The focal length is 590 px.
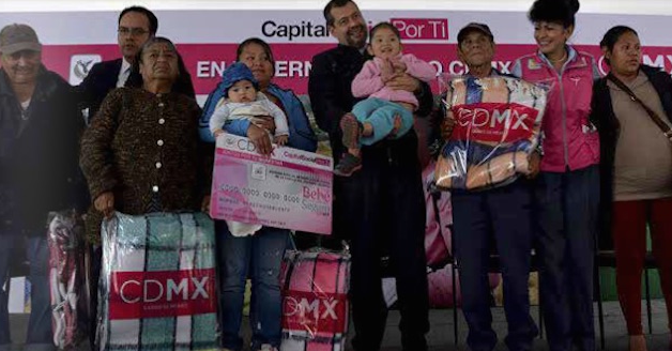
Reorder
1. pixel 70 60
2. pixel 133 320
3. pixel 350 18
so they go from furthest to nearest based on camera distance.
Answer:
pixel 70 60, pixel 350 18, pixel 133 320

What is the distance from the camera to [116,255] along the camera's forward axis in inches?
87.9

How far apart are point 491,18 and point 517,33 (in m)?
0.18

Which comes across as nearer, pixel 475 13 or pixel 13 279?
pixel 13 279

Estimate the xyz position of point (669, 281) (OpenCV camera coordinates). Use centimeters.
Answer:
(150, 48, 267)

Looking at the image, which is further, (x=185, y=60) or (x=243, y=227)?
(x=185, y=60)

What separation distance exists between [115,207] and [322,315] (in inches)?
36.7

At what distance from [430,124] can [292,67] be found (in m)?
1.23

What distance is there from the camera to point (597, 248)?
3.02 meters

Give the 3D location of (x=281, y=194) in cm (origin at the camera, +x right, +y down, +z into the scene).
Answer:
(-23, 8, 247)

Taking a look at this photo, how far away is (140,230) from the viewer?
88.2 inches

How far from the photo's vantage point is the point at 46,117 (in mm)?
2710

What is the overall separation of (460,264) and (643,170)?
3.11 ft

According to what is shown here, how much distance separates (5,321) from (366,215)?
5.57ft

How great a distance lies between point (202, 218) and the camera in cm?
235

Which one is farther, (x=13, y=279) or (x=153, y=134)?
(x=13, y=279)

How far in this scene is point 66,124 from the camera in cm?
273

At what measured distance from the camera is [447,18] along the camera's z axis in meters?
3.56

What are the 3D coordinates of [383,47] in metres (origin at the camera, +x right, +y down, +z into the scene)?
(0.20, -0.54, 2.49)

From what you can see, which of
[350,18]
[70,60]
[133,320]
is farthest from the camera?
[70,60]

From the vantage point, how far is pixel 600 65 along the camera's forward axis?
11.6 ft

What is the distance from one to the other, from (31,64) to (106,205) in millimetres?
1010

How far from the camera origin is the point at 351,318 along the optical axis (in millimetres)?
2705
